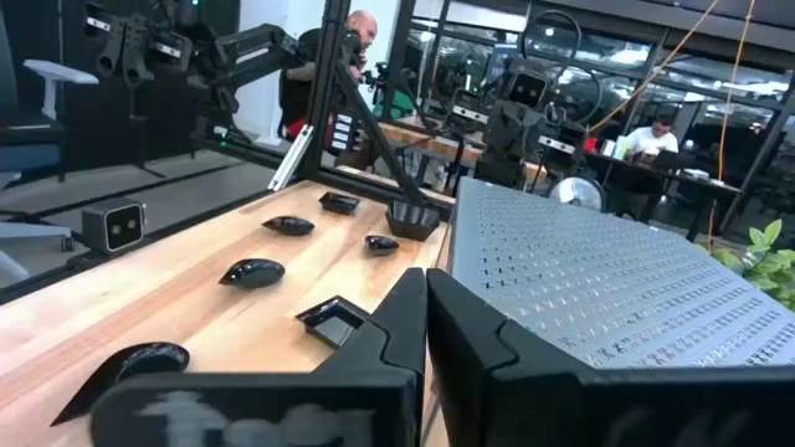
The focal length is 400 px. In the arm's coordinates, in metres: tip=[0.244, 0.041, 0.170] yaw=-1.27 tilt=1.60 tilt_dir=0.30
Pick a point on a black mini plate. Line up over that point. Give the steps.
Black mini plate: at (332, 320)
Spot straight below the gripper: below the image
Error right in the image: about -0.037 m
Error up in the image: about 0.239 m
Image right, in the arm's axes = (cos(yaw), sin(yaw)) = (cos(-1.27), sin(-1.27)) = (0.296, -0.955)
Image up, in the arm's axes = (-sin(yaw), cos(yaw)) = (0.955, 0.296)
Move = error right * image right + error up * image up = -0.037 * (0.296, -0.955) + 0.239 * (0.955, 0.296) = (0.217, 0.106) m
New position = tip + move = (0.244, 0.041) + (0.217, 0.106) = (0.461, 0.147) m
Length of the move = sqrt(0.217^2 + 0.106^2) = 0.242 m
Lined up already (within 0.02 m)? 0.242 >= 0.02, so no
